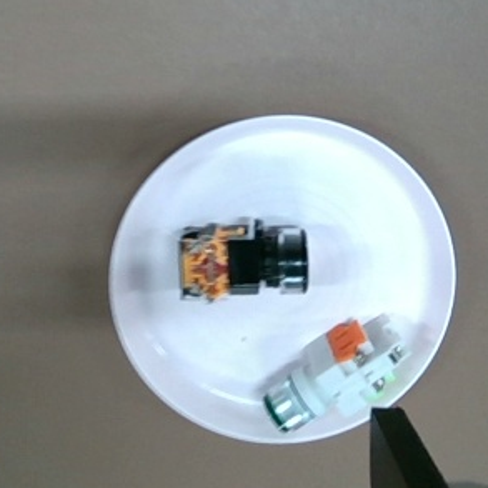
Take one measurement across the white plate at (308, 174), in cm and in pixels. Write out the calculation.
Actual size ≈ 18.8 cm
Edge pixels: (110, 279), (453, 279)
Apparent size = 453 - 110 = 343 px
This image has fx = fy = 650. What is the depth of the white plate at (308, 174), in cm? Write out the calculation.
Distance from the camera = focal length · actual size / apparent size = 650 · 18.8 / 343 = 35.6 cm
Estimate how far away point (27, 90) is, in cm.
34.4
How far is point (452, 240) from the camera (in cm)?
36.0
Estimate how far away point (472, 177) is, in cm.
35.3
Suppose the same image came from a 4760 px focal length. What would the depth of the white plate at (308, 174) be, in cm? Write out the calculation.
Distance from the camera = focal length · actual size / apparent size = 4760 · 18.8 / 343 = 260.9 cm
